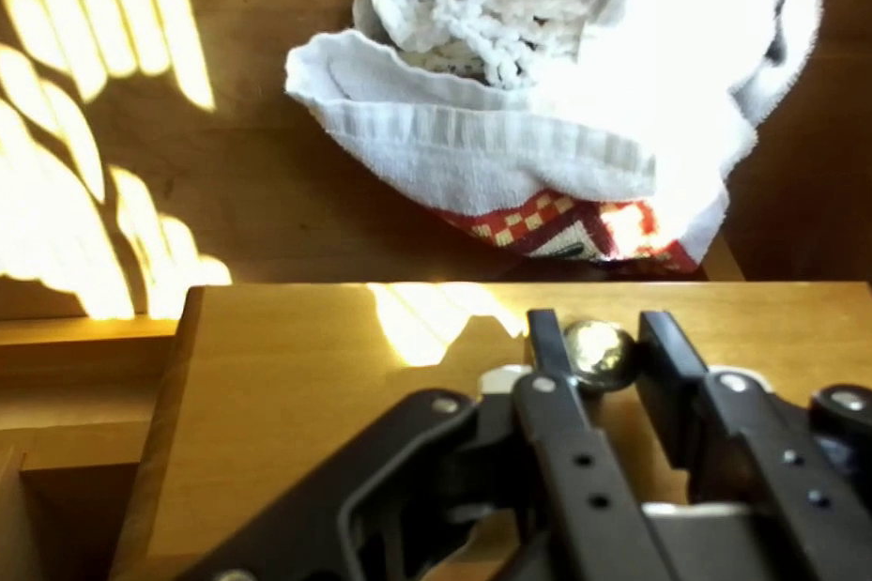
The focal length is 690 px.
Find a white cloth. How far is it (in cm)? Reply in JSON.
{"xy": [615, 115], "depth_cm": 25.5}
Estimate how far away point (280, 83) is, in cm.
32.1
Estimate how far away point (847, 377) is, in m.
0.190
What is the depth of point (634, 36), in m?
0.243
